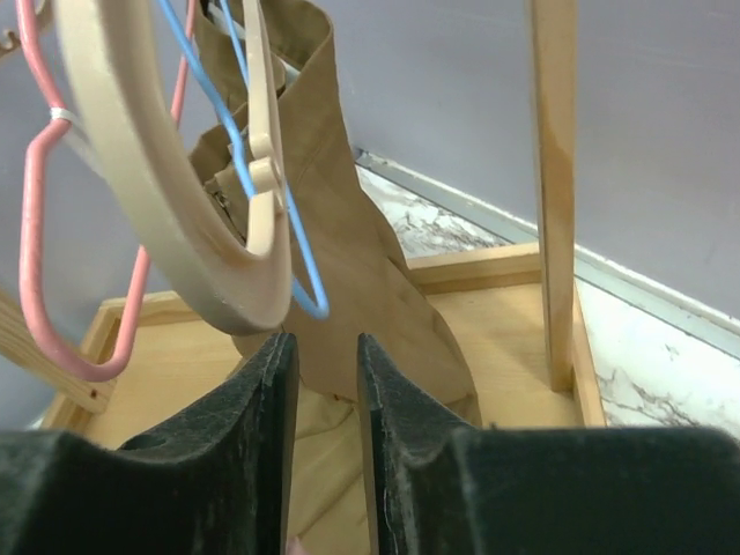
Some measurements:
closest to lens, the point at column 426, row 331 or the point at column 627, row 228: the point at column 426, row 331
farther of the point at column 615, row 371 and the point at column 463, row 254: the point at column 463, row 254
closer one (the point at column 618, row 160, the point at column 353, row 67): the point at column 618, row 160
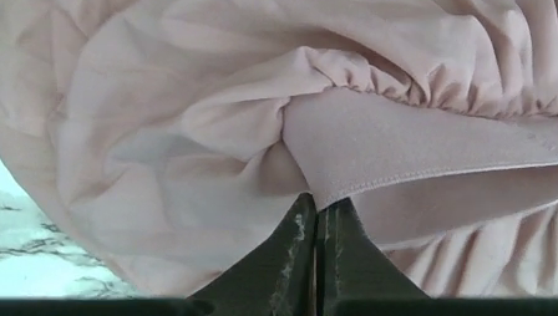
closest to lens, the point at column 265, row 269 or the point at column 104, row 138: the point at column 265, row 269
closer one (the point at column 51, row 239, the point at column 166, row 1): the point at column 166, row 1
